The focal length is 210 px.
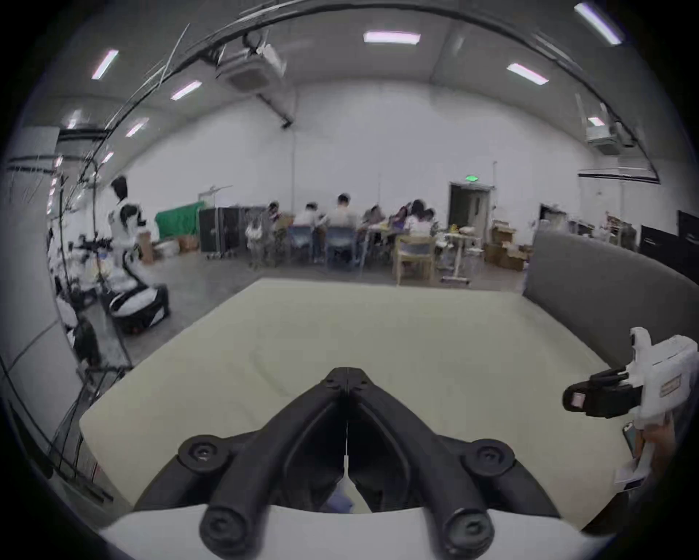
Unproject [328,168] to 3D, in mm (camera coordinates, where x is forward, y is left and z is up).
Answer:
(5413, 619, 3263)

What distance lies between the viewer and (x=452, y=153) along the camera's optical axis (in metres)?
4.827

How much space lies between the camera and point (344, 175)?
5434mm

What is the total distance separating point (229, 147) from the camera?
5.377 meters

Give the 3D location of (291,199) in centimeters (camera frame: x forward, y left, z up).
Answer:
(581.1, 177.1, 245.4)

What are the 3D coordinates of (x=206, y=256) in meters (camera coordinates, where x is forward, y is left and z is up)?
(4.938, 4.055, 0.695)

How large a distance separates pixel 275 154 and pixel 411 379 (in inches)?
271.58

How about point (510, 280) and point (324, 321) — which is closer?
point (324, 321)

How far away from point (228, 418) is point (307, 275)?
9.823 feet

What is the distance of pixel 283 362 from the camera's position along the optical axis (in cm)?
62.4

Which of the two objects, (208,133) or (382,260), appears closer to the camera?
(382,260)

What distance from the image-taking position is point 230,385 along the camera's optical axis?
497mm

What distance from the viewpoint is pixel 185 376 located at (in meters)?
0.485

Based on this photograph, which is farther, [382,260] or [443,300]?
[382,260]

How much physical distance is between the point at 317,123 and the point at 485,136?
16.937ft

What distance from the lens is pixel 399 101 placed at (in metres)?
4.481

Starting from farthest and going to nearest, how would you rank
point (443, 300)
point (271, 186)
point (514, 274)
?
1. point (271, 186)
2. point (514, 274)
3. point (443, 300)

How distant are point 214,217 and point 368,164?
4.305 metres

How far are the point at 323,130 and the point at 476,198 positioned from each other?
525.6cm

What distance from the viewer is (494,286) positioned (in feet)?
9.695

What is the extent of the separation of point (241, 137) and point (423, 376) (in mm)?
7941

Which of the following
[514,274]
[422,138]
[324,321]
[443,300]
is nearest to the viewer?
[324,321]

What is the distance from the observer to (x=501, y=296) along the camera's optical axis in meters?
1.196
